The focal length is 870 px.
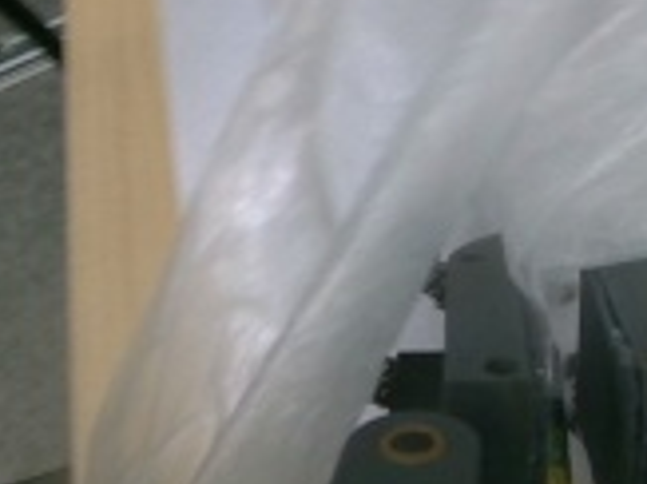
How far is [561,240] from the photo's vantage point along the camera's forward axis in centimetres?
10.0

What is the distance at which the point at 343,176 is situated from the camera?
137mm

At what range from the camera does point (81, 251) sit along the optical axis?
0.193 metres

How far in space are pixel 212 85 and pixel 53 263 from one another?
989 mm

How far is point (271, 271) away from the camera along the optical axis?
134 mm

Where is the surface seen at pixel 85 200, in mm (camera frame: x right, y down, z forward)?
(-50, -9, 199)

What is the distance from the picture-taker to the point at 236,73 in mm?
173

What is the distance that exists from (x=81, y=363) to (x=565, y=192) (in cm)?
11.2

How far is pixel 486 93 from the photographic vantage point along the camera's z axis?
0.125 m

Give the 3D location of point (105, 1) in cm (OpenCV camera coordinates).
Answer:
(-5.2, -5.9, 22.3)

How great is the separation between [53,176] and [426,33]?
1.098m

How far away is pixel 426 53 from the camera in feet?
0.469

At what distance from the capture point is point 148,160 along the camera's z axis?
191 millimetres

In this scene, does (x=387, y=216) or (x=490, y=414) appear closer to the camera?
(x=490, y=414)

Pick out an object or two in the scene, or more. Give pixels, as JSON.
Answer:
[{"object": "bag", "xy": [470, 77]}]

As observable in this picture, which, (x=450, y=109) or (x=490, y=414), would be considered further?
(x=450, y=109)
